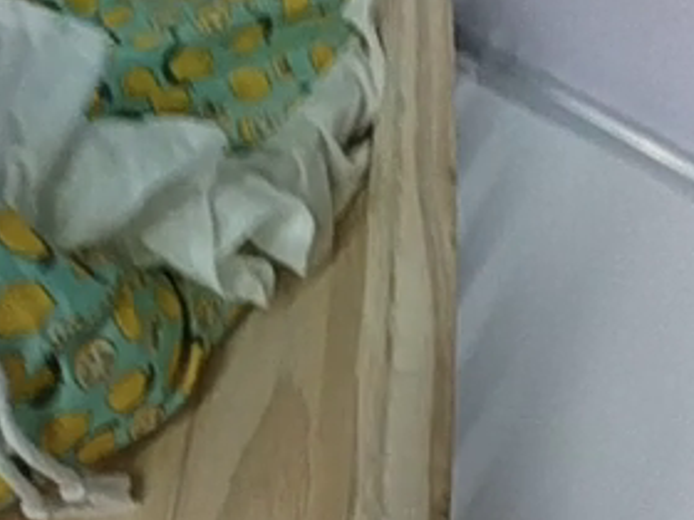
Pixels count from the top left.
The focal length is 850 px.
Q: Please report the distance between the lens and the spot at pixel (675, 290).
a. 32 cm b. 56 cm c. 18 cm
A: b. 56 cm
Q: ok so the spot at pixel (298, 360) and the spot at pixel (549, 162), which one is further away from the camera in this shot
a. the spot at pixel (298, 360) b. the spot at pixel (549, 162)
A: b. the spot at pixel (549, 162)
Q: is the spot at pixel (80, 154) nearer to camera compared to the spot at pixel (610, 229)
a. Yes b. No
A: a. Yes
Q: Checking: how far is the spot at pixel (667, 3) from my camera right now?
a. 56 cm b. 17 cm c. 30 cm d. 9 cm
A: a. 56 cm
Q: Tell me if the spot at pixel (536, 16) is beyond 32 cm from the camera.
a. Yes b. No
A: a. Yes
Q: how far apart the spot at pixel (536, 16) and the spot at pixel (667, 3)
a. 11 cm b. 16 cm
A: a. 11 cm
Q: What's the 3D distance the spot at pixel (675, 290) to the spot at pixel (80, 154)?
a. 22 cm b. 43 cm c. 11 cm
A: b. 43 cm
